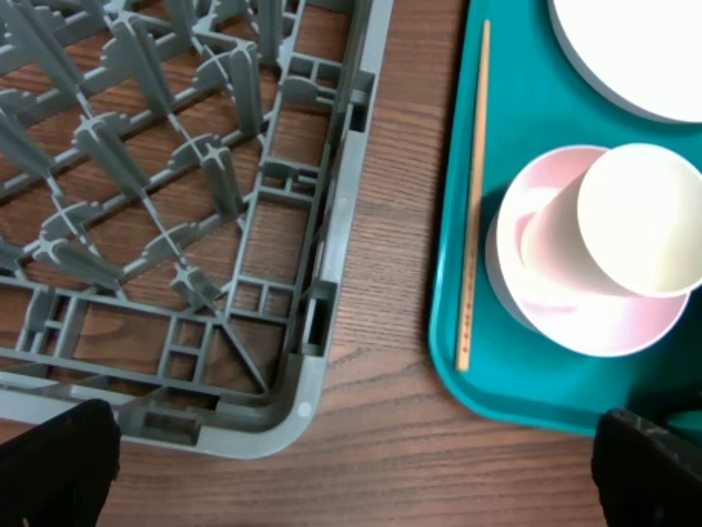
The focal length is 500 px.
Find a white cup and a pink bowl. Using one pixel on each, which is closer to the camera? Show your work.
White cup: at (624, 237), depth ≈ 23.4 cm
Pink bowl: at (607, 326), depth ≈ 27.9 cm
Comparison: 23.4 < 27.9
Closer: white cup
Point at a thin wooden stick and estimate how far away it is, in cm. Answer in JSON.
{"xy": [467, 301], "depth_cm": 30.5}
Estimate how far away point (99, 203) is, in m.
0.26
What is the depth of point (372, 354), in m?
0.29
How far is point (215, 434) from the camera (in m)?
0.18
